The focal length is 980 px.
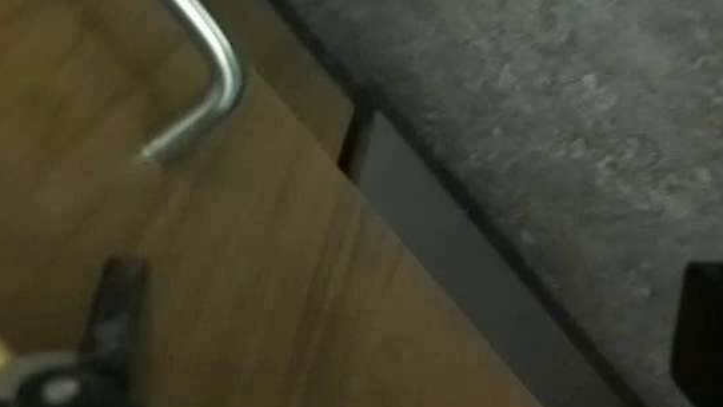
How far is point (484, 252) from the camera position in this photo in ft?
2.819

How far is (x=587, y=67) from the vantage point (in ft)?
2.966

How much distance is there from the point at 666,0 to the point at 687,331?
2.492 ft

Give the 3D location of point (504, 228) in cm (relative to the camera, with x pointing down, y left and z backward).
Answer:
(2.4, -13.5, -98.3)

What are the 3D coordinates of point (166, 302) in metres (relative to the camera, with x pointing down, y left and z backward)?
(0.019, 0.037, -0.182)

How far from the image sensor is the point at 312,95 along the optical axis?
0.836 metres

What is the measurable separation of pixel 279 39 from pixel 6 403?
747mm

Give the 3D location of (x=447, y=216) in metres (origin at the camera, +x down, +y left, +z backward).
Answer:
(0.011, -0.070, -0.842)

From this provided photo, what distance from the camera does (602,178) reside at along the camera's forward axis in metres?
0.947

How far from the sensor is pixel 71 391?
11.2 centimetres

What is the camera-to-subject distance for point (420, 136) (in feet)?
3.130

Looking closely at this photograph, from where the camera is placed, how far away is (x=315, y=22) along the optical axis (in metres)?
0.916

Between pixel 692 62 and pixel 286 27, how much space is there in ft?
1.149

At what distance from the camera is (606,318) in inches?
39.64

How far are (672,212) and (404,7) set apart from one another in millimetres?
311

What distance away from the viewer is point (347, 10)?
90.7 cm
